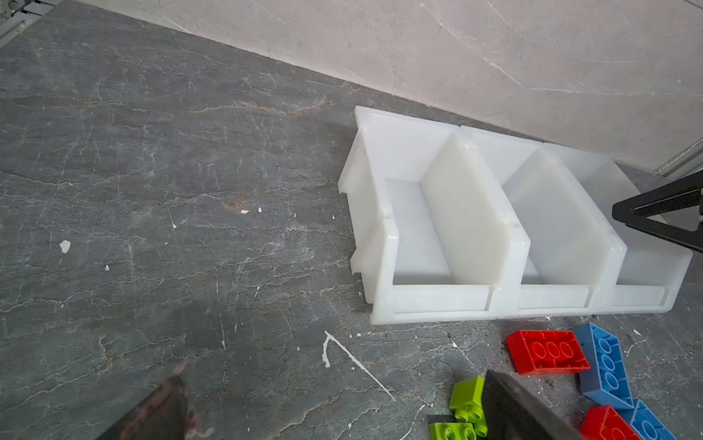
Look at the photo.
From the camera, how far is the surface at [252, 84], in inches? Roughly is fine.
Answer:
15 in.
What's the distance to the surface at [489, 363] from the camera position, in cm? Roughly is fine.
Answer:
27 cm.
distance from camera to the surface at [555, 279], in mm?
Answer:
340 mm.
